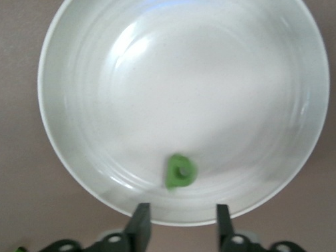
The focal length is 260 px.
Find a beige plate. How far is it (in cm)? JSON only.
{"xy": [87, 24], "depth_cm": 16.8}
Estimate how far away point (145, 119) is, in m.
0.20
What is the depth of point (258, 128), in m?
0.21
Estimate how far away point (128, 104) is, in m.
0.20
